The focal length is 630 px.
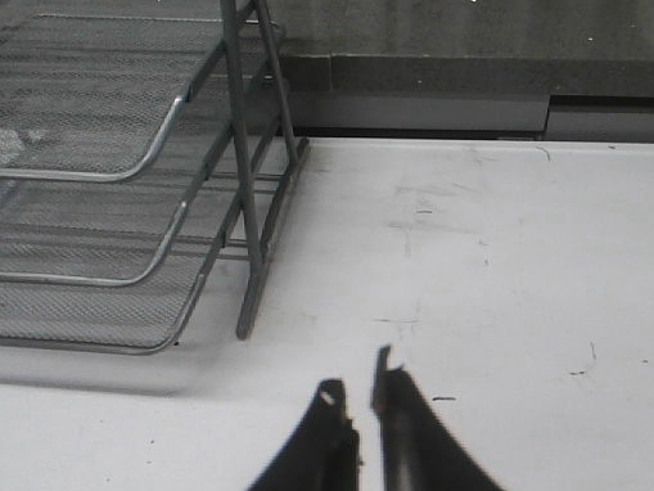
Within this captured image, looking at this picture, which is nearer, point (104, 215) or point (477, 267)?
point (477, 267)

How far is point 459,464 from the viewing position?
3.20 inches

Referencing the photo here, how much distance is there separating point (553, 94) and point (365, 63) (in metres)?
0.190

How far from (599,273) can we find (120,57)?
16.27 inches

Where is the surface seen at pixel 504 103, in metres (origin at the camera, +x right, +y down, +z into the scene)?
(0.184, -0.147, 0.651)

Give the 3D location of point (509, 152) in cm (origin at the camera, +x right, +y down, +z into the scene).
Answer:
(19.1, -9.8, 65.7)

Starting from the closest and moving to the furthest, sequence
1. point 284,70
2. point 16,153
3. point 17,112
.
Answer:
point 16,153 → point 17,112 → point 284,70

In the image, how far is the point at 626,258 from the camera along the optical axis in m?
0.521

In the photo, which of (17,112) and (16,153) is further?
(17,112)

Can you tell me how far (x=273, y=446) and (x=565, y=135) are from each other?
46.2 cm

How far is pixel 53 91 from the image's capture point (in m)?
0.450

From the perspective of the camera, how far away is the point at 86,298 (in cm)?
51.0

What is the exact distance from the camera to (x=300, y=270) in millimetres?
533

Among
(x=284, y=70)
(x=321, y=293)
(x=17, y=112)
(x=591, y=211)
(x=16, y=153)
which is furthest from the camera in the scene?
(x=284, y=70)

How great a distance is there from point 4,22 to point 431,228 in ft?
1.326

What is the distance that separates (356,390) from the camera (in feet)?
1.425

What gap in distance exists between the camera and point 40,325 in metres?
0.489

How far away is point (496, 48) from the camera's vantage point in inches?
24.72

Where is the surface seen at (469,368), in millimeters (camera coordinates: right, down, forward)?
(101, 87, 442)

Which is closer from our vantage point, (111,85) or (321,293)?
(111,85)

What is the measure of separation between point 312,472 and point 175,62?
443 millimetres

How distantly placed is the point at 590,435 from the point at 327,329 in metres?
0.195

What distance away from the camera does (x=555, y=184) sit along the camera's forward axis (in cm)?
60.8
